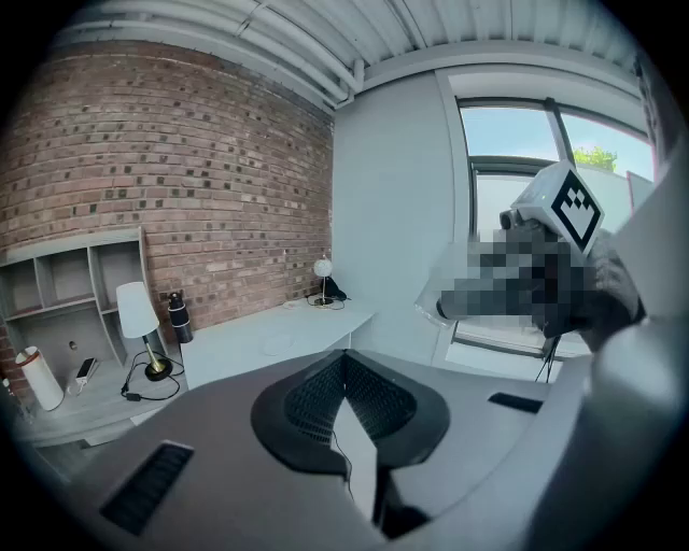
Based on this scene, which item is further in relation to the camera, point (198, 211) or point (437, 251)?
point (437, 251)

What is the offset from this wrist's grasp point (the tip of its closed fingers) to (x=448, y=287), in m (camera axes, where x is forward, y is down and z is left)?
(0.020, -0.041, -0.084)

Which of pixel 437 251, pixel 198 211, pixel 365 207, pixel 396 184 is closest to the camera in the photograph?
pixel 198 211

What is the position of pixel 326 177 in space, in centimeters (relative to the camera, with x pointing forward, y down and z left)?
(139.1, -91.9, 16.7)

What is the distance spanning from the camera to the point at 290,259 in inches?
47.84

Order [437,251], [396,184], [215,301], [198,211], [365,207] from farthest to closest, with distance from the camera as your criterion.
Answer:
[365,207]
[396,184]
[437,251]
[215,301]
[198,211]

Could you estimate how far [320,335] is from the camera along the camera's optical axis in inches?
32.45

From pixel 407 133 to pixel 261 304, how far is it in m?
1.707

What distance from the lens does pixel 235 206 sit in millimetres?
824

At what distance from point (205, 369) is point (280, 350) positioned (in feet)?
1.087

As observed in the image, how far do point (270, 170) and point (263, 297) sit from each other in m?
0.895

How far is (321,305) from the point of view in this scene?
3.916ft

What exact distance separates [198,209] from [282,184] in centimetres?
59.9

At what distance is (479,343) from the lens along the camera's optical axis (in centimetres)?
109.0

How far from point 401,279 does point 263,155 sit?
1.338m

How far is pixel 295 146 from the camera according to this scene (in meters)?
1.066

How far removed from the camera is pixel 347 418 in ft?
1.460

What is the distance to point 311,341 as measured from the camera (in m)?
0.762

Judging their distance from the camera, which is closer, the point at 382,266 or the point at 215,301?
the point at 215,301

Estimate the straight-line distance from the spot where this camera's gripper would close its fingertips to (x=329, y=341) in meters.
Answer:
0.725

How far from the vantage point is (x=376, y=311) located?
1.359 meters

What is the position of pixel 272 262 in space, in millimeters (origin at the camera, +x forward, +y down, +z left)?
(1096, -87, 509)

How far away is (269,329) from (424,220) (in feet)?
4.030

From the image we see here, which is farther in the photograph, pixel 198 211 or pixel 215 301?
pixel 215 301

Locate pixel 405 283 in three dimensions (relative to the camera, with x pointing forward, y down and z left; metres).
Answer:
(1.192, 0.072, -0.465)

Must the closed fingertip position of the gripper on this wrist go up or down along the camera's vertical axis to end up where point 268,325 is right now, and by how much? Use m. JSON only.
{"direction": "down", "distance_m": 0.251}

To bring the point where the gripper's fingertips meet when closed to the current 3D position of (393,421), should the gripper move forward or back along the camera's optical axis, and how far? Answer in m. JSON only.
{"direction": "back", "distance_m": 0.054}
